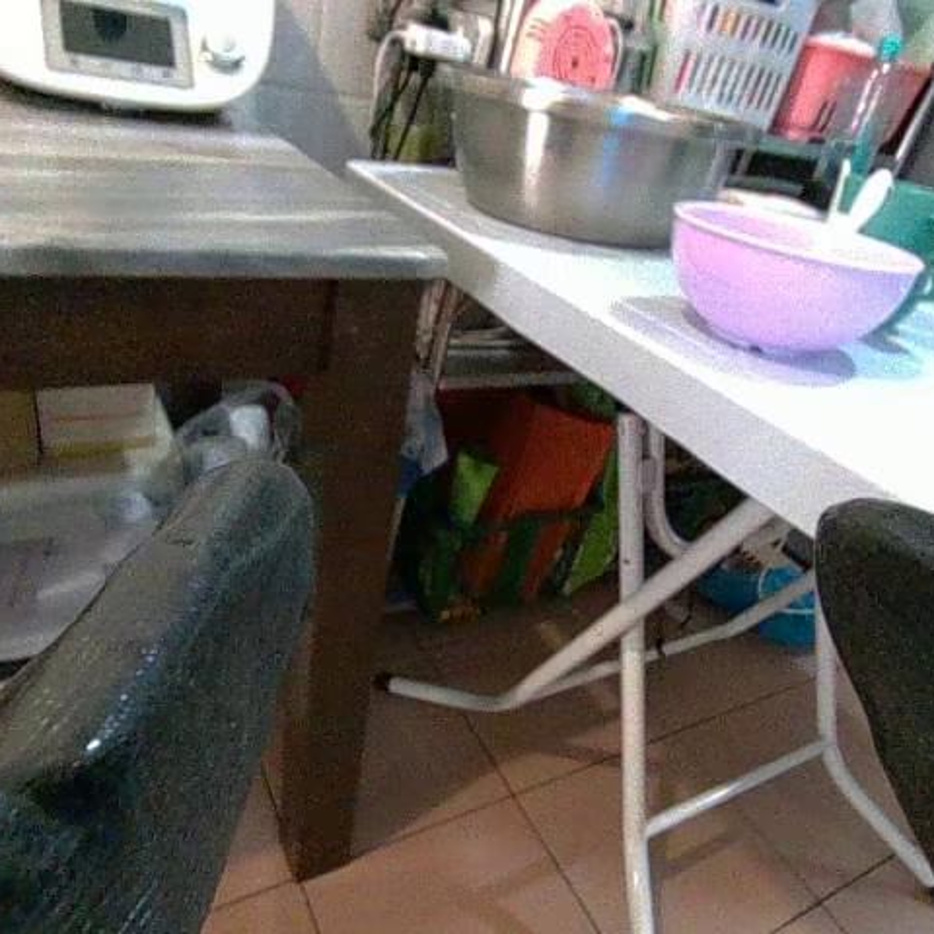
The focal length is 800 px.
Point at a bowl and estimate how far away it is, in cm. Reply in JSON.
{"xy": [785, 283], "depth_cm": 41.8}
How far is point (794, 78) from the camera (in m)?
1.047
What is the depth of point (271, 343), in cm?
52.2
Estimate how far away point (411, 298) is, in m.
0.545
